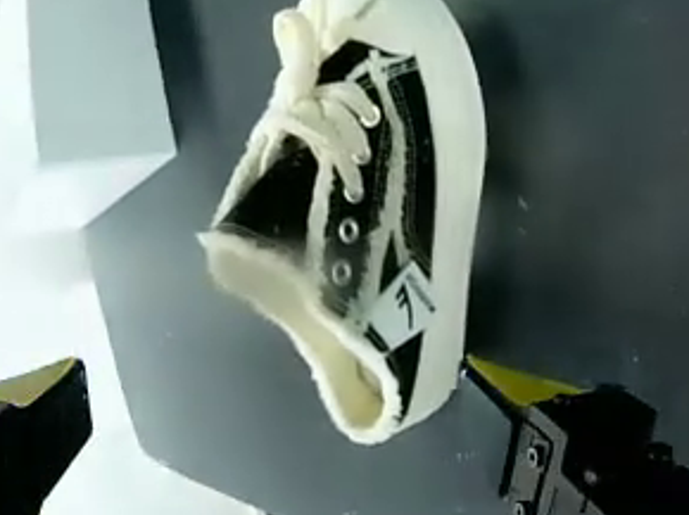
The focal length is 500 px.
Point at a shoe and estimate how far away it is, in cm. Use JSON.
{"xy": [338, 236], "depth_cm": 20.9}
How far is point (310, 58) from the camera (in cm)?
22.5
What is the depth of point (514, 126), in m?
0.222
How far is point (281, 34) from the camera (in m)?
0.220
